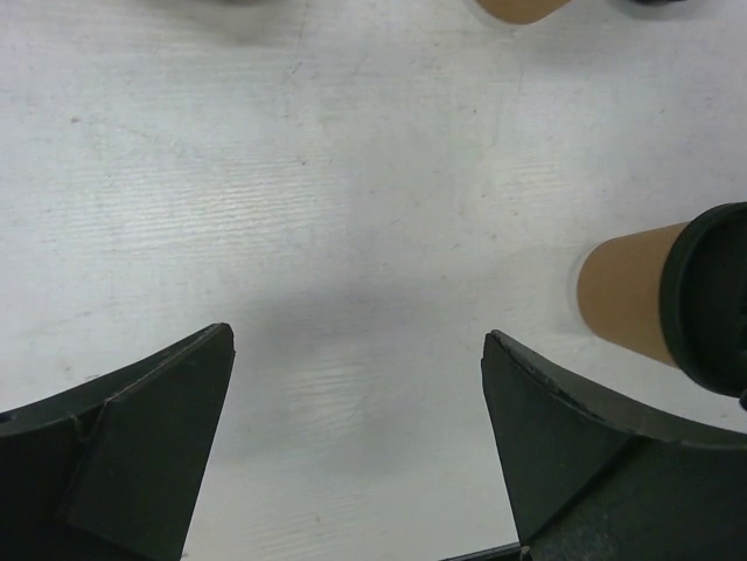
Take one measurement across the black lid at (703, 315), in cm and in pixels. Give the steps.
Real size ≈ 7.6 cm
Opposite edges: (703, 214), (703, 386)
Size in the image = 386 - 214 = 172 px
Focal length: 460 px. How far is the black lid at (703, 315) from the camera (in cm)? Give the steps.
Distance from the camera = focal length * real size / size in the image = 460 * 7.6 / 172 = 20.3 cm
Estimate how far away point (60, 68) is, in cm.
22.4
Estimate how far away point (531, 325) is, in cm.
28.5
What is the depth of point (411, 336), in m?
0.269
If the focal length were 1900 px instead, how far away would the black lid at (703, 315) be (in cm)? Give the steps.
Distance from the camera = focal length * real size / size in the image = 1900 * 7.6 / 172 = 84.0 cm
